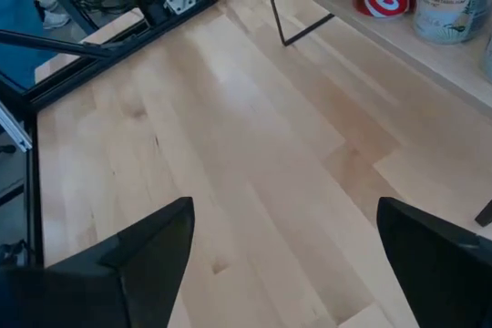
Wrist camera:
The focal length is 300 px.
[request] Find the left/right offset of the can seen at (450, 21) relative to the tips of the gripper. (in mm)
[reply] To be in line with the can seen at (450, 21), the fingertips should slide 135 millimeters right.
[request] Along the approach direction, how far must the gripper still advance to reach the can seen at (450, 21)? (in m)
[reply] Ignoring sideways offset, the can seen at (450, 21) is ahead of the fingertips along the tool axis by 0.157 meters.
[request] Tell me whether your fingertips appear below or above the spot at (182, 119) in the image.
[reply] The fingertips appear below the spot at (182, 119) in the image.
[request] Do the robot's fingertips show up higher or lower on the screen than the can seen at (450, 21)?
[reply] The robot's fingertips are lower in the photo.
